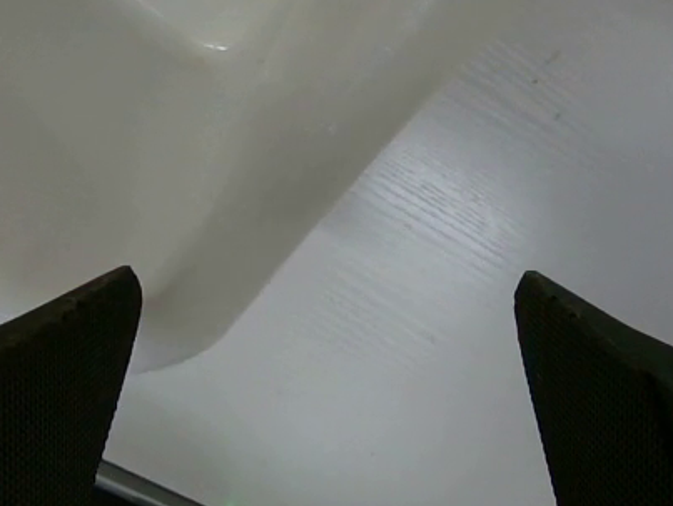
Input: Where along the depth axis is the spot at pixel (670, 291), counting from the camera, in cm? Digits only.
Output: 28.4
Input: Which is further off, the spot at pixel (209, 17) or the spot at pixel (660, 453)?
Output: spot at pixel (209, 17)
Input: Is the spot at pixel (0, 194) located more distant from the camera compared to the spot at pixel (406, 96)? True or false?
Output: True.
